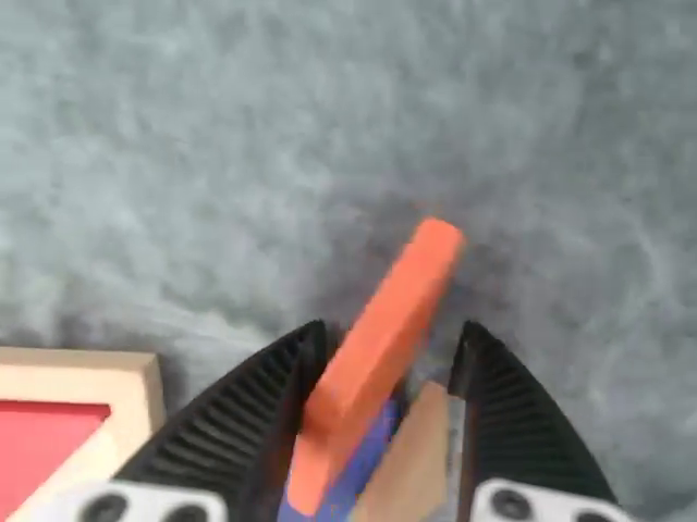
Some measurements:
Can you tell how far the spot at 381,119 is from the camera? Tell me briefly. Approximately 10.2 centimetres.
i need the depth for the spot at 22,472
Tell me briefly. Maybe 12.3 centimetres.
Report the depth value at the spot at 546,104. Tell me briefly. 10.0 centimetres.
